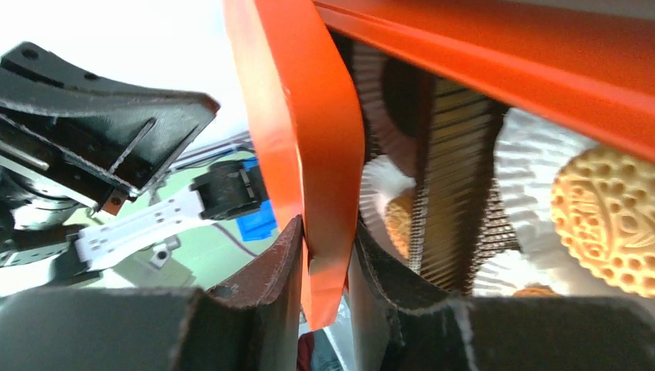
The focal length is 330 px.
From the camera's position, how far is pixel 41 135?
187 millimetres

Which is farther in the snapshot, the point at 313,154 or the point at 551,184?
the point at 551,184

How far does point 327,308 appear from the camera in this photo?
15.7 centimetres

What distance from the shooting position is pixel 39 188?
220mm

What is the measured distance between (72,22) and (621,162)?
692 mm

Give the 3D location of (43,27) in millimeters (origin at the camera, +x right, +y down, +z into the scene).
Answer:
(-439, -242, 505)

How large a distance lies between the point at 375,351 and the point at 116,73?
2.366 feet

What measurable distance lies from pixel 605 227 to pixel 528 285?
42mm

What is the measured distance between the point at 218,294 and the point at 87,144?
188mm

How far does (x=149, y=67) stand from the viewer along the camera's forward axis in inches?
25.00

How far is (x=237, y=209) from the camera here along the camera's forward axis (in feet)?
1.701

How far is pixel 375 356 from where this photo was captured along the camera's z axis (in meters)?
0.073

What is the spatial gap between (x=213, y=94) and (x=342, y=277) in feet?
2.358

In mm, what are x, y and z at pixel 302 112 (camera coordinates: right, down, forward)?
(-8, -20, 89)

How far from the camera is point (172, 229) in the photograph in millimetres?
504

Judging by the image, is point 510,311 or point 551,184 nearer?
point 510,311

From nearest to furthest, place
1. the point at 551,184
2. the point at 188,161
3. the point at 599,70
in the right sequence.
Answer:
the point at 599,70
the point at 551,184
the point at 188,161

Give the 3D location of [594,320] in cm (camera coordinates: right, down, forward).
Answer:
(2.6, 1.3, 3.2)

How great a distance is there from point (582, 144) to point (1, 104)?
0.864 ft

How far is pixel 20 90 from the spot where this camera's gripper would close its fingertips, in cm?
18.2

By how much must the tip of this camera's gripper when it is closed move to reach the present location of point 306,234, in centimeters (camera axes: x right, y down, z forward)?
(-0.7, 0.0, -3.4)

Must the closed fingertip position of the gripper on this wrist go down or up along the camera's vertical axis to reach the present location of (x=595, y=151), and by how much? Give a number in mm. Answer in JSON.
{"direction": "up", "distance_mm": 28}

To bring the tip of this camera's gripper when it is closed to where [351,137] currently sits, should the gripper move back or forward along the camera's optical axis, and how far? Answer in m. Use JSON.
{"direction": "back", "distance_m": 0.056}

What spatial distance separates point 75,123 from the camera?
19.3 centimetres

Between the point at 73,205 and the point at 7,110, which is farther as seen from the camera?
the point at 73,205

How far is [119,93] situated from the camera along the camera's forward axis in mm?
190

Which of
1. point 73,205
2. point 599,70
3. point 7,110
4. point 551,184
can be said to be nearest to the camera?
point 599,70
